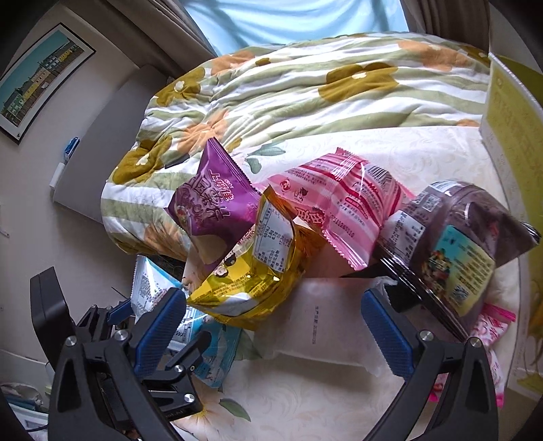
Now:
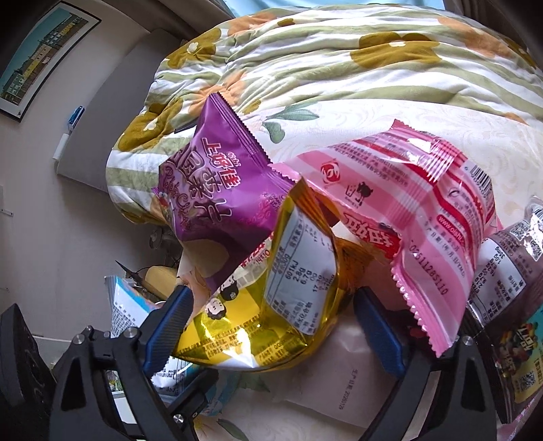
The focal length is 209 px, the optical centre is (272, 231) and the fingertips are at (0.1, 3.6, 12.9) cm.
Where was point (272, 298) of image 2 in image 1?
[257, 253]
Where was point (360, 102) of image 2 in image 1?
[316, 137]
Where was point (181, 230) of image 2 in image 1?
[196, 228]
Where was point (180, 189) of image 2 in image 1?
[195, 202]
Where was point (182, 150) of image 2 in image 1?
[195, 177]
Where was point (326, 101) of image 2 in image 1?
[292, 139]
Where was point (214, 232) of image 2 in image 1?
[218, 228]
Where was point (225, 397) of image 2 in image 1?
[226, 364]
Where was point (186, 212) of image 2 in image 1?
[200, 215]
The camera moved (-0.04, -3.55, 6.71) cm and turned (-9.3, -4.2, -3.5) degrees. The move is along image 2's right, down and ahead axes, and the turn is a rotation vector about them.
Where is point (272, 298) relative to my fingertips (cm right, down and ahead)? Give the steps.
Same point in image 1: (257, 253)
Lens distortion: small
With the camera's turn undone = (257, 253) rotated by (9.3, 4.2, 3.5) degrees = (272, 218)
Shift in y = 218 − 298 = -80 px
Pixels from centre = 218 − 231 = -13 px
Depth = (focal length × move down − pixels from centre × move ahead) / shift = (209 × (-3.55) − (-13) × 6.71) / (-80) = (-741.95 − (-87.23)) / (-80) = -654.72 / (-80) = 8.2 cm
Right of the camera ≈ 0.0 cm
Down from the camera ≈ 2.8 cm
Offset = (right, down, depth) − fingertips = (0.0, 2.8, 8.2) − (0.1, 3.6, 12.9) = (-0.1, -0.8, -4.7) cm
Between the fingers? no
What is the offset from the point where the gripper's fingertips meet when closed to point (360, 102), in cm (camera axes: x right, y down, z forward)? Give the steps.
Same point in image 1: (316, 137)
Lens distortion: too large to triangulate
Estimated depth ≈ 16.1 cm
Right of the camera ≈ 8.6 cm
Down from the camera ≈ -12.5 cm
Offset = (right, down, depth) − fingertips = (8.6, -12.5, 16.1) − (0.1, 3.6, 12.9) = (8.5, -16.1, 3.2) cm
Between the fingers? no
